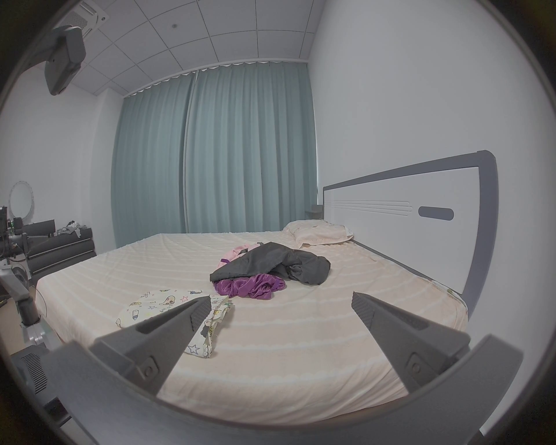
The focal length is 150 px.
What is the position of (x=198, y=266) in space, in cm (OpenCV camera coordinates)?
(-41.1, 22.3, 71.1)

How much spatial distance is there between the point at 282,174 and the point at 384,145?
4.325 feet

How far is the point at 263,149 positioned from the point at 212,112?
90.4 centimetres

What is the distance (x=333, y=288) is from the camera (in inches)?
19.35

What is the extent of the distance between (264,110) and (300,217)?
152.1 centimetres

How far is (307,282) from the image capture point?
1.745 feet

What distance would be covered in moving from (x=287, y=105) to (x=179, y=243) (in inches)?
82.05

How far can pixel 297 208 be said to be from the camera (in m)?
1.964

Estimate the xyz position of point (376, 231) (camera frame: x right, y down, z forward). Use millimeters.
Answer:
(557, 50, 753)

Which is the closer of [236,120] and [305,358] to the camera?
[305,358]

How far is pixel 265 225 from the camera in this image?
1.906m

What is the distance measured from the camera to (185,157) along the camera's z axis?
170.0cm

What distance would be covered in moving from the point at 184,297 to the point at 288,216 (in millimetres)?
1637

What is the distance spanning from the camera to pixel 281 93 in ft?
5.472

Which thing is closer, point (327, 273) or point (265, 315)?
point (265, 315)

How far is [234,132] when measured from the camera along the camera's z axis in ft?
5.581

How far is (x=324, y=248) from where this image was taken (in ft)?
3.059

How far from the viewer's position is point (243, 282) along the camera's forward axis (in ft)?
1.579

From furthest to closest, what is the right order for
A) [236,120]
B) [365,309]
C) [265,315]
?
[236,120] > [265,315] > [365,309]

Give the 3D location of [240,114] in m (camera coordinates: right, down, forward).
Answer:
(-0.489, -1.422, 1.667)

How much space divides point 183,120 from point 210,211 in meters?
1.384

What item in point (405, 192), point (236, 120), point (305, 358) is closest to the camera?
point (305, 358)
